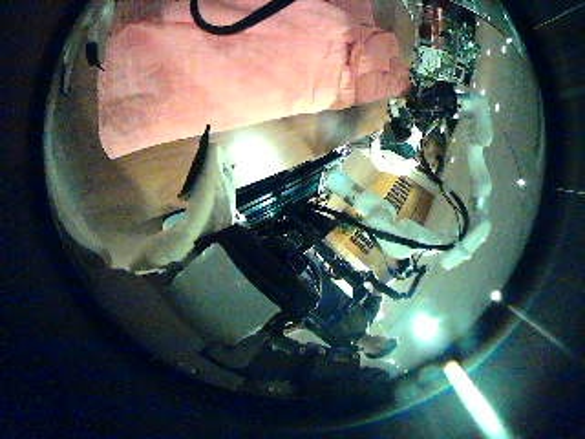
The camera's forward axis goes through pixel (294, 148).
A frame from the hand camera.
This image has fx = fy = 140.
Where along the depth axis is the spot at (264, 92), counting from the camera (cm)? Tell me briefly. Roughly 17.7 cm.
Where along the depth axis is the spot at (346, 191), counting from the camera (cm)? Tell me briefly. Roughly 49.4 cm.
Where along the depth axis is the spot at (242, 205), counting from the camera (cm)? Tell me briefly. Roughly 35.7 cm.
